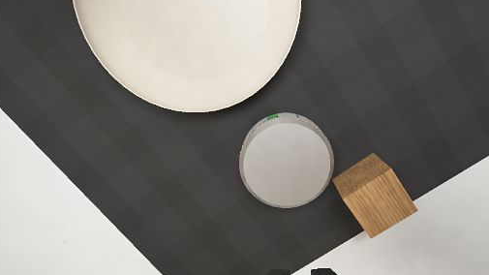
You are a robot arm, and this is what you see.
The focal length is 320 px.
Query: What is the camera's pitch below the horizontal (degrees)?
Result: about 76°
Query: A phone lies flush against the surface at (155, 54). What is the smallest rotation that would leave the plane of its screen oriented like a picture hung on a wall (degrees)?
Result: about 90°
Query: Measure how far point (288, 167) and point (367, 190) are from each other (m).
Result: about 0.07 m
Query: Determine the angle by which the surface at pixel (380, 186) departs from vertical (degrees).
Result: about 90°
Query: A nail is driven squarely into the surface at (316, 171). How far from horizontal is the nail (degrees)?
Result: about 90°
